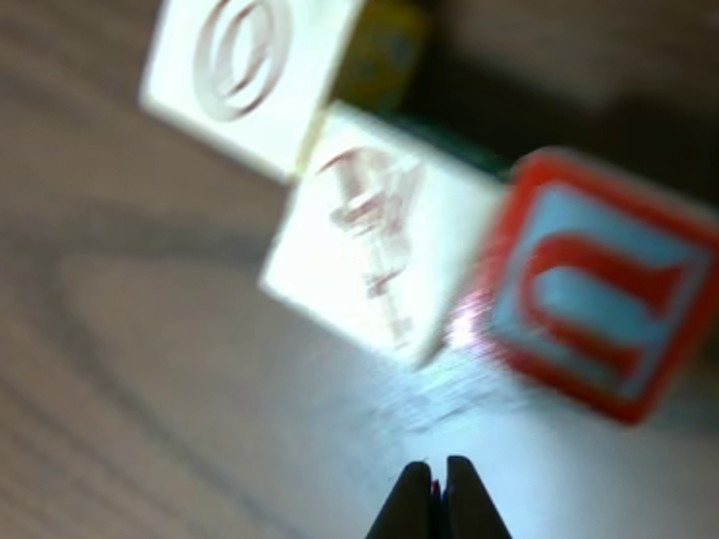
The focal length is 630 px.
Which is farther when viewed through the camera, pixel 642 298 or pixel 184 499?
pixel 184 499

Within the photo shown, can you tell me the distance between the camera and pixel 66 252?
6.25 inches

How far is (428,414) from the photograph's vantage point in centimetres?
12.6

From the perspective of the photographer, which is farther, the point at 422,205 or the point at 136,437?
the point at 136,437

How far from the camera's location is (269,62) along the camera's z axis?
0.094 m

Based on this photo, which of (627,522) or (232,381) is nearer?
(627,522)

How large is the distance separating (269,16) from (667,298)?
67 millimetres

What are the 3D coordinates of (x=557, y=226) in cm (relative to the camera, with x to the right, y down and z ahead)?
(2.6, -0.6, 8.0)

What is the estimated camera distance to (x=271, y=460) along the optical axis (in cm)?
14.5

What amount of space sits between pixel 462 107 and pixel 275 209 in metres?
0.044

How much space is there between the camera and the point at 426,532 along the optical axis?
70mm

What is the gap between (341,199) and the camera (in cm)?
9.3

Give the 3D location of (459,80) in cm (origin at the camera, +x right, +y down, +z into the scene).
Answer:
(1.8, -3.4, 11.1)

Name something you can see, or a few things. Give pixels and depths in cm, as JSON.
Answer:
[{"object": "blocks", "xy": [366, 246], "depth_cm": 9.2}]

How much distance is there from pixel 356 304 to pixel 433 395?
0.040 metres

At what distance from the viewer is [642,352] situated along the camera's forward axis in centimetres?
7.8

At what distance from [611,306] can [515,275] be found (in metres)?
0.013

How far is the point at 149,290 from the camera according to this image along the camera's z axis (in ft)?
0.493
